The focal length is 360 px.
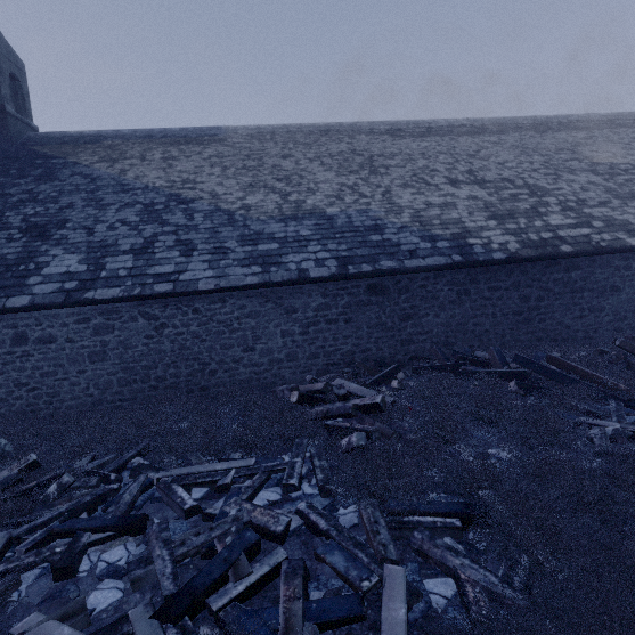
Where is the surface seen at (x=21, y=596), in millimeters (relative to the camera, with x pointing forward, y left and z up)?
(3701, 2924, -2743)

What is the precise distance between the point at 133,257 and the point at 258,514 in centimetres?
720

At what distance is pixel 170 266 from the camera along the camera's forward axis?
890 cm

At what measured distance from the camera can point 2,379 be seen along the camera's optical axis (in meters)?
8.19

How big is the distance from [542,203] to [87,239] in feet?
43.8

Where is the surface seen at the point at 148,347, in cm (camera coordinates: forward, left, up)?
(861, 398, -68)

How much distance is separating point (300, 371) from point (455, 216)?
648 cm

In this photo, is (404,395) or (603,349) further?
(603,349)

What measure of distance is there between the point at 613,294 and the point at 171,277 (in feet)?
39.5

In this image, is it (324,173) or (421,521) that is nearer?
(421,521)

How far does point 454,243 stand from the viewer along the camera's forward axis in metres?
9.92

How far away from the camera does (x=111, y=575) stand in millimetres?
3873

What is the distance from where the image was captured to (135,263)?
891cm

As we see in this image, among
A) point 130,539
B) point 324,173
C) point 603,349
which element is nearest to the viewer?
point 130,539

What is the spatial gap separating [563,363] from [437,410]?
324cm

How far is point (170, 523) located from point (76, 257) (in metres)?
7.30

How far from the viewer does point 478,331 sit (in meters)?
9.89

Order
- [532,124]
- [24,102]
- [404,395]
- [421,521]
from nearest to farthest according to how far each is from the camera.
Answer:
[421,521], [404,395], [24,102], [532,124]

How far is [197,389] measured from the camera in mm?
8891

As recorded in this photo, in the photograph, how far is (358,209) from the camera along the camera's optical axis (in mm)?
10789

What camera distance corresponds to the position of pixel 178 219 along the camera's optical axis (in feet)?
33.2

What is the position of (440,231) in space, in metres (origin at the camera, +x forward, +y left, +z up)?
(10.22, -3.47, 2.44)

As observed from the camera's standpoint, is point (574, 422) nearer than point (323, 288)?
Yes
